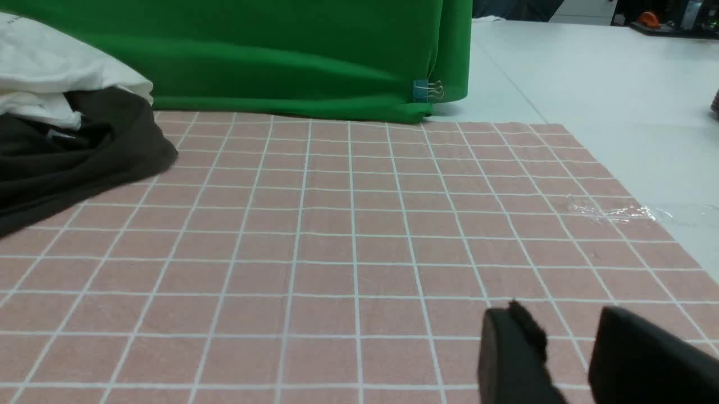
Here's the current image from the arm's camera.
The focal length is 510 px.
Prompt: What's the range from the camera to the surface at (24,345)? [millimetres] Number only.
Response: 325

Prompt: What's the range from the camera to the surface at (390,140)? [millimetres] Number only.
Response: 615

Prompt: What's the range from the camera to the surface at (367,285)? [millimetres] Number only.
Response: 393

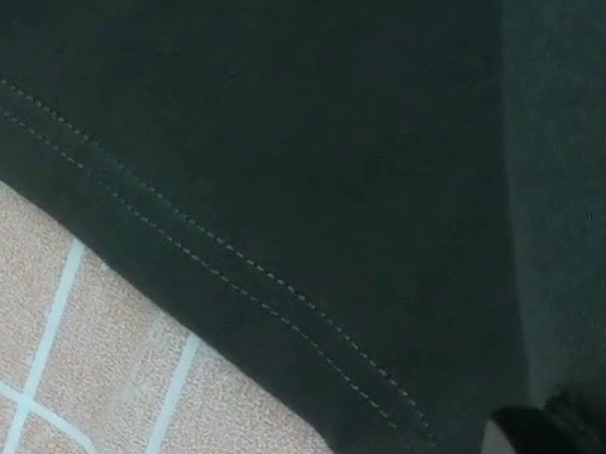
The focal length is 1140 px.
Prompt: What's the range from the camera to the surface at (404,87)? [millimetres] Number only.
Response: 226

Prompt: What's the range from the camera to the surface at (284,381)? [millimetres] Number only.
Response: 240

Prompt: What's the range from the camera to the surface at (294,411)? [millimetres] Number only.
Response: 240

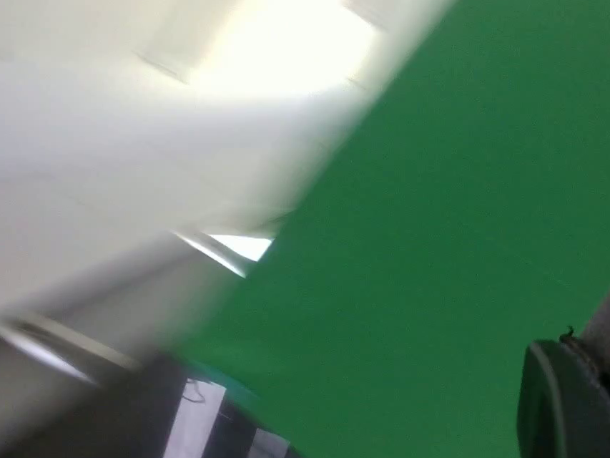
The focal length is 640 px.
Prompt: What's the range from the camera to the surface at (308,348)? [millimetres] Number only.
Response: 600

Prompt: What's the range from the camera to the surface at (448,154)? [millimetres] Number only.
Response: 518

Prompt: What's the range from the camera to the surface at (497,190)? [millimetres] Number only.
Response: 509

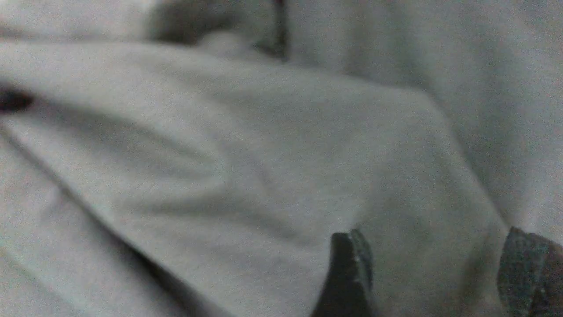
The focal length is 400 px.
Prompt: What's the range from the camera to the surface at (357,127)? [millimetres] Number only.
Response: 174

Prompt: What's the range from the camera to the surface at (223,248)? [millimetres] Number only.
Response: 180

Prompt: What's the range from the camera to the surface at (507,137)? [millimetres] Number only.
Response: 168

